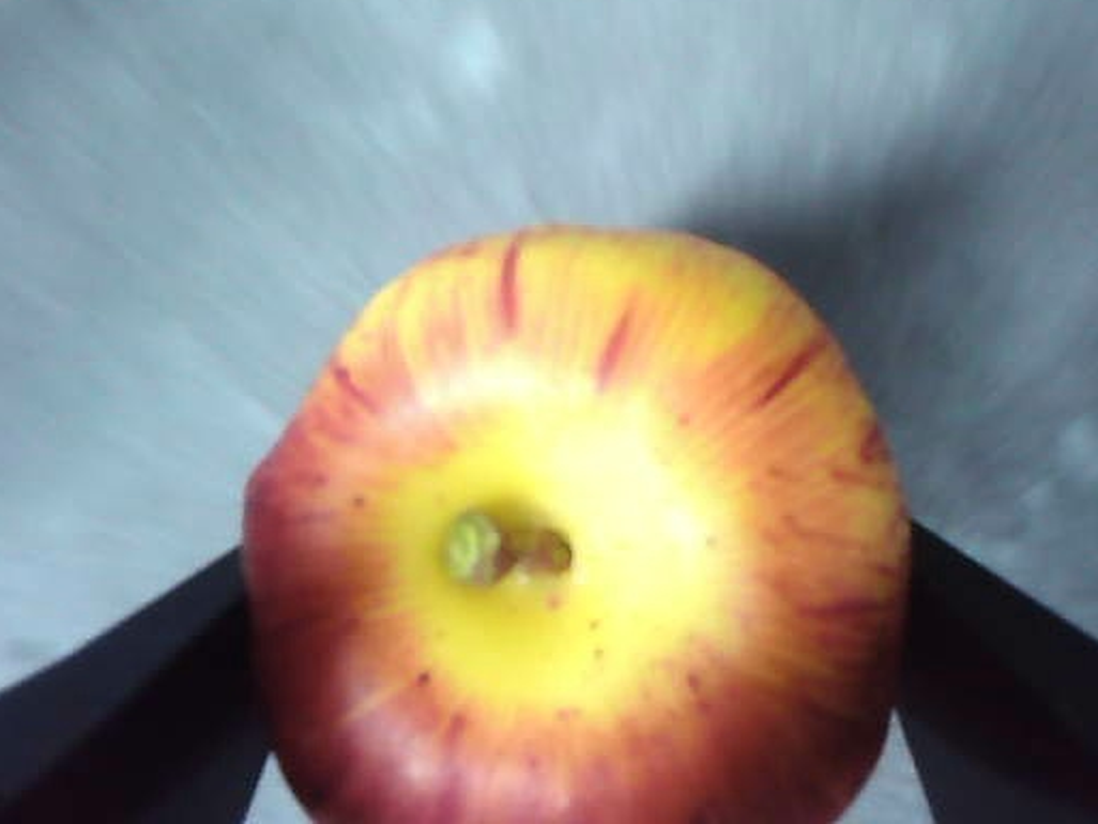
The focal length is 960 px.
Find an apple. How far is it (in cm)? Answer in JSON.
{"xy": [576, 519], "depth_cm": 8.2}
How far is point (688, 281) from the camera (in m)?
0.09
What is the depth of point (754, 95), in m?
0.17
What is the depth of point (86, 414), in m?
0.18
